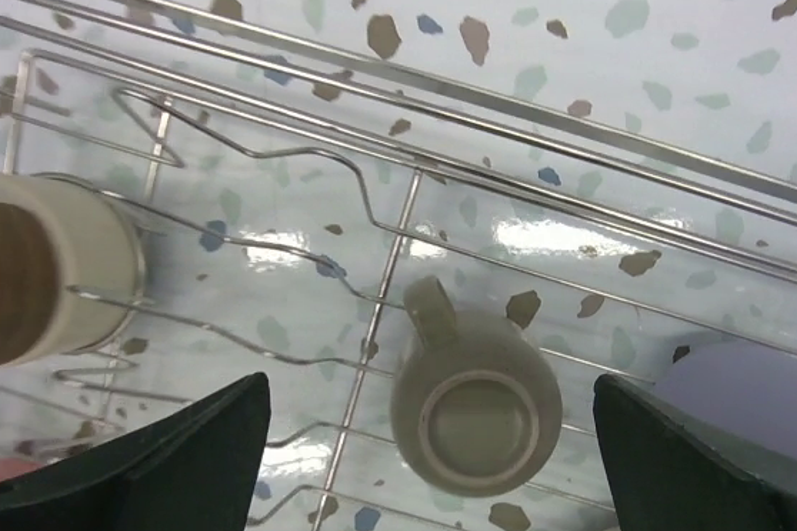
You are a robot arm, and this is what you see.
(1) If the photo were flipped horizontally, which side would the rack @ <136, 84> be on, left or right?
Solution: Right.
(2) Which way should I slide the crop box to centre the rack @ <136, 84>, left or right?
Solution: Left.
